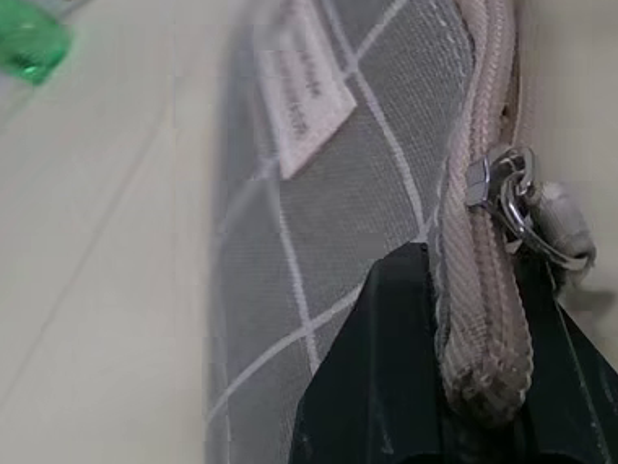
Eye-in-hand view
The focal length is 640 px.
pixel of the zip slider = (x=513, y=183)
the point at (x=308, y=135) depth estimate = 0.15 metres
